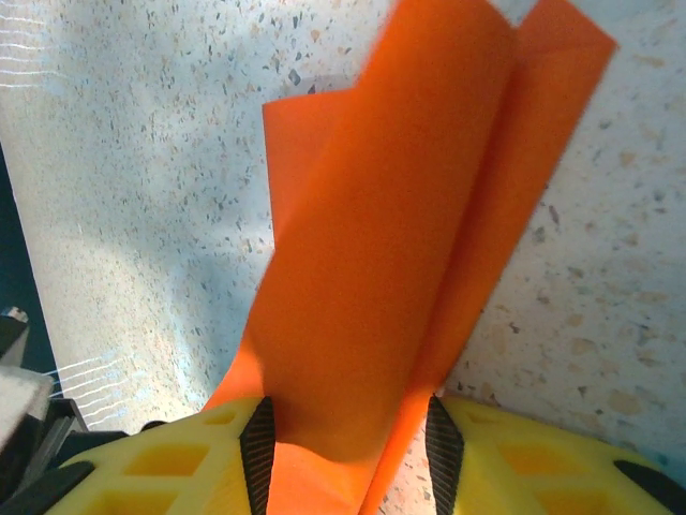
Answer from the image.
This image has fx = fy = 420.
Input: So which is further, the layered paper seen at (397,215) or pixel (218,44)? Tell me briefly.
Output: Pixel (218,44), by depth.
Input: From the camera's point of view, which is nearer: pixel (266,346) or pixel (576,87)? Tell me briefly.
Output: Pixel (576,87), I think.
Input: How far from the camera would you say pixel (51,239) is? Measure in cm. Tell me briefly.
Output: About 41.2 cm.
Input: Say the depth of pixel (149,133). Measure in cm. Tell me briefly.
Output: 18.2 cm, roughly.
